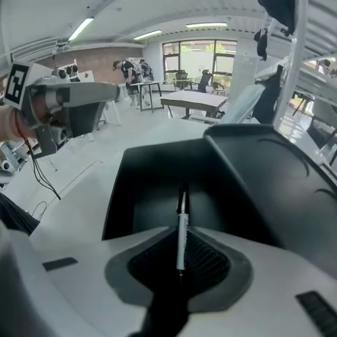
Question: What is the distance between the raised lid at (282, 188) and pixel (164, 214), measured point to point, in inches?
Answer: Roughly 5.5 inches.

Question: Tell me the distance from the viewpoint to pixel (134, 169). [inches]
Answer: Roughly 6.5 inches.

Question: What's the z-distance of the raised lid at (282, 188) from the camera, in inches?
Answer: Roughly 3.0 inches.

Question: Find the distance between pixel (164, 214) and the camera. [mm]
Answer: Roughly 147 millimetres.

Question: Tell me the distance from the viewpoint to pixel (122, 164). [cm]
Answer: Roughly 13.7 centimetres.

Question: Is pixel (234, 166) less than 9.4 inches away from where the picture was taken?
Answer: Yes.

